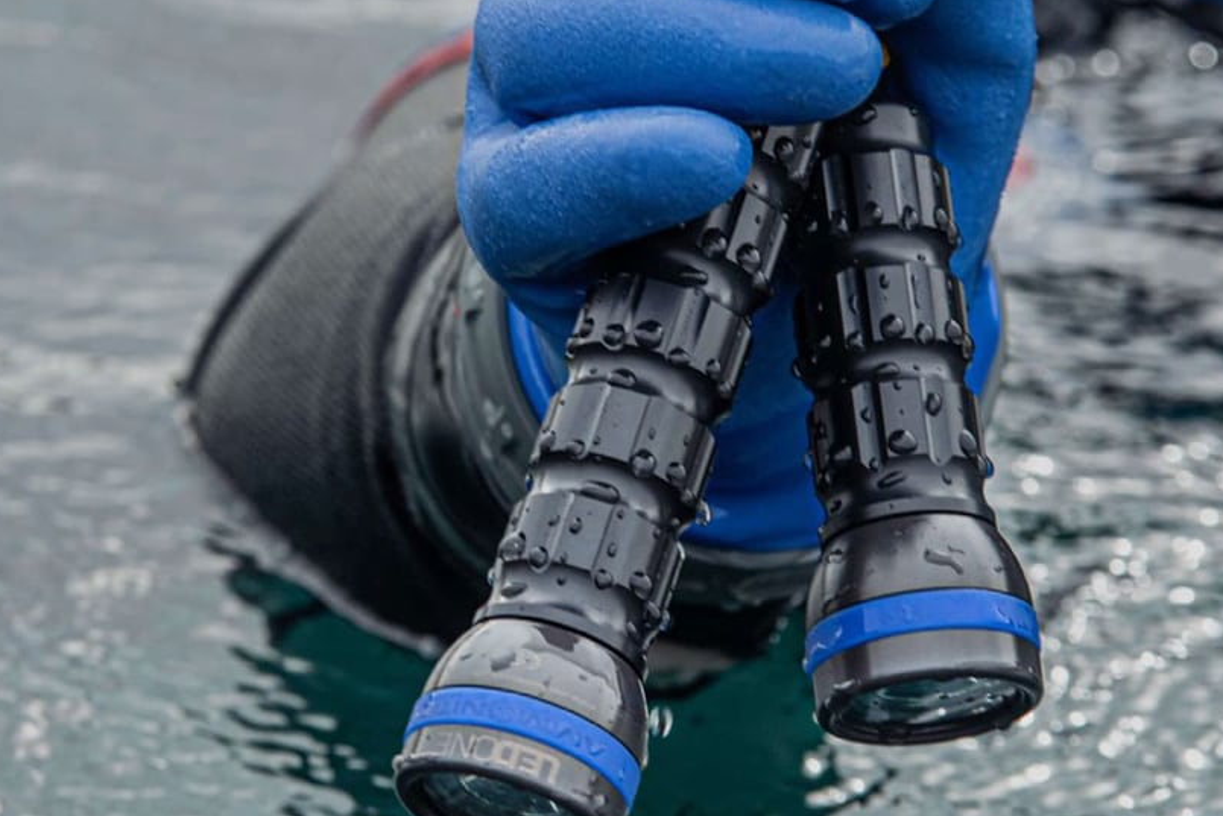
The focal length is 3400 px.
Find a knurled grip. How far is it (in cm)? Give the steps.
Position in the image: (646, 412)
Endpoints: (550, 622), (774, 129)
Span in the image = √((774 − 550)² + (622 − 129)²) = 542 px
Actual span ≈ 9.8 cm
Distance from the camera = focal length × actual span / span in the image = 3400 × 9.8 / 542 = 61.5 cm
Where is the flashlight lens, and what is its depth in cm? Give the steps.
Position in the image: (930, 708)
Endpoints: (839, 717), (1026, 696)
Span in the image = √((1026 − 839)² + (717 − 696)²) = 188 px
Actual span ≈ 3.3 cm
Distance from the camera = focal length × actual span / span in the image = 3400 × 3.3 / 188 = 59.7 cm
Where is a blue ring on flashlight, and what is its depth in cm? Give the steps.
Position in the image: (918, 619)
Endpoints: (809, 634), (1030, 607)
Span in the image = √((1030 − 809)² + (634 − 607)²) = 223 px
Actual span ≈ 3.9 cm
Distance from the camera = focal length × actual span / span in the image = 3400 × 3.9 / 223 = 59.5 cm
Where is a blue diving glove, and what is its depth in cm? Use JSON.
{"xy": [720, 41], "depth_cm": 62.7}
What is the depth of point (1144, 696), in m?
0.814
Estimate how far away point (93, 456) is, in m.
0.929
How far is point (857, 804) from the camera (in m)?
0.772
